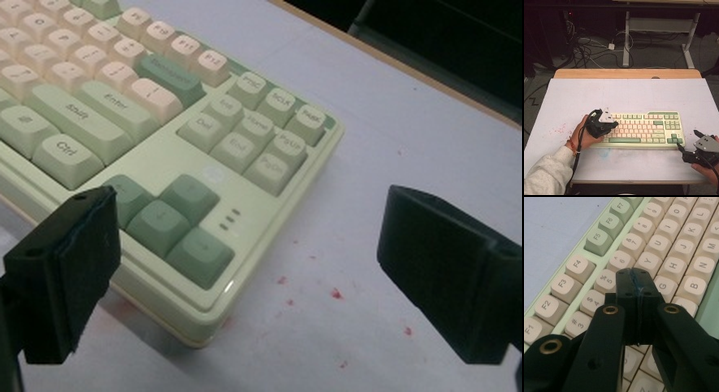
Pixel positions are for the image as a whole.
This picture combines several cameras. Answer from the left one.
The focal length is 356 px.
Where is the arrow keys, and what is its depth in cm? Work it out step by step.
Position in the image: (162, 216)
Opposite edges: (140, 211), (175, 242)
Span in pixels = √((175 − 140)² + (242 − 211)²) = 47 px
Real span ≈ 1.7 cm
Distance from the camera = focal length × real span ÷ span in pixels = 356 × 1.7 ÷ 47 = 12.9 cm
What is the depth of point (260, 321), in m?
0.149
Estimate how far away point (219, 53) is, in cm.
22.6
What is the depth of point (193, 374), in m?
0.128
